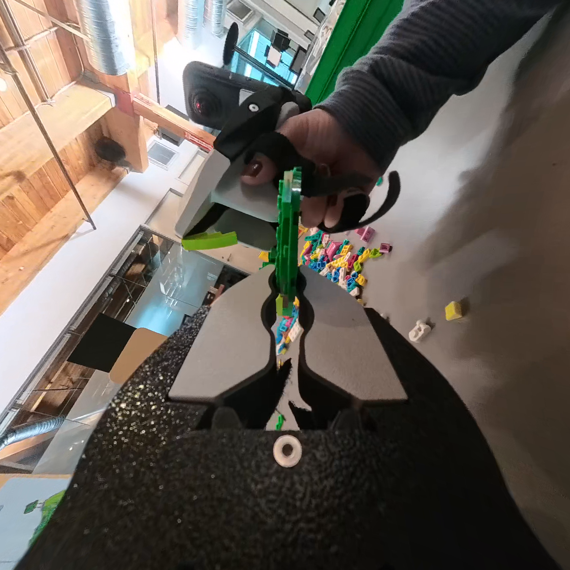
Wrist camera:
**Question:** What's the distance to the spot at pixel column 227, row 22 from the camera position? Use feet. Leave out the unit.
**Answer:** 15.5

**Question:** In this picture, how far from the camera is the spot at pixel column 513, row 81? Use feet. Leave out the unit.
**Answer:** 0.6

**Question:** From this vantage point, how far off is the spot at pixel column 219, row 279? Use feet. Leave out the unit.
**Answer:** 14.2

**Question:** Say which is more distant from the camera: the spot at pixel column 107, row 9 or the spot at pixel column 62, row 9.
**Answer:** spot at pixel column 62, row 9

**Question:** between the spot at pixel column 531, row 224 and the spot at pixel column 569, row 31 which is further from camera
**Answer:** spot at pixel column 569, row 31

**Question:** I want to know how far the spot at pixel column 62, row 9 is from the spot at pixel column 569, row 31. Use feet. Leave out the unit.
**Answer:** 14.5

